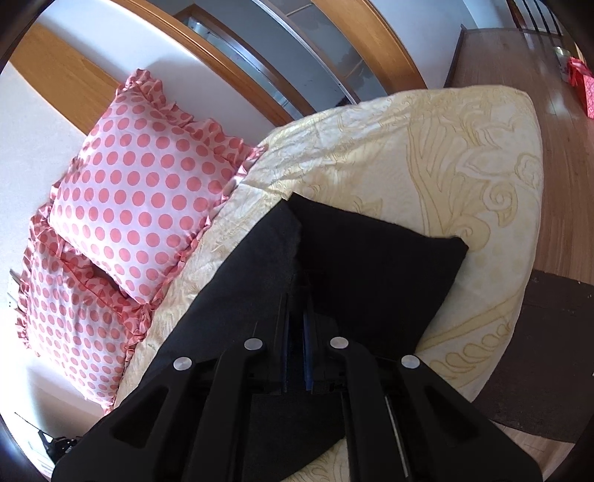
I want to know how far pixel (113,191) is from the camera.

approx. 32.9 centimeters

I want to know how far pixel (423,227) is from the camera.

approx. 12.6 centimeters

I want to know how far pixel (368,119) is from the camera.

approx. 23.3 centimeters

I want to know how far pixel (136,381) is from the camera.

approx. 29.8 centimeters

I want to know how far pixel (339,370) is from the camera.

approx. 6.6 centimeters

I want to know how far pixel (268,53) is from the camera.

approx. 174.5 centimeters

